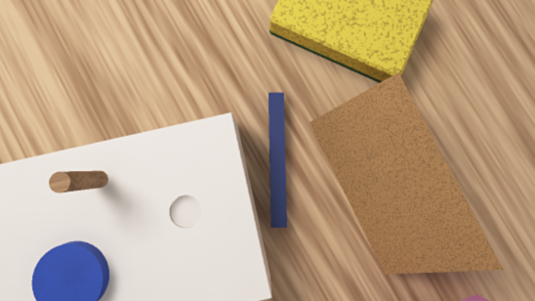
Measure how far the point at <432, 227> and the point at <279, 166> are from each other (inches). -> 4.2
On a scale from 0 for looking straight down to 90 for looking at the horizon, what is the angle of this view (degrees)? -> 2
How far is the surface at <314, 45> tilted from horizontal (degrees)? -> 89
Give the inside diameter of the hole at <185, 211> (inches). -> 0.8
